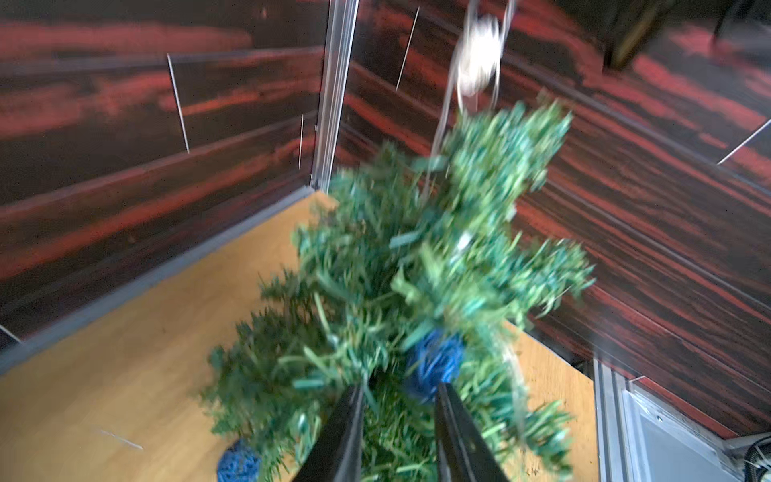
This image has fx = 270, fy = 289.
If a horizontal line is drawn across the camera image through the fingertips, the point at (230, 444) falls below it.
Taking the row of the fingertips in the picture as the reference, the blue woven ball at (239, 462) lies below it.
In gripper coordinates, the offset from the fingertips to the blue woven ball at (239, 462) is 109mm left, 124mm down and 41mm forward.
